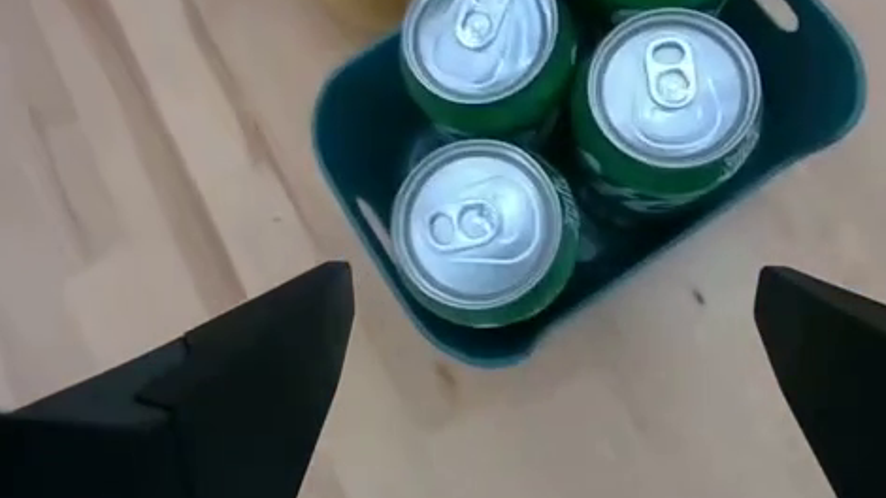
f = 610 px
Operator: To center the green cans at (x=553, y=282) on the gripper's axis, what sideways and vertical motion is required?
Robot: 0.3 inches right and 1.7 inches down.
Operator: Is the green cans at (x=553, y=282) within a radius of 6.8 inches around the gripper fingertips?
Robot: Yes.
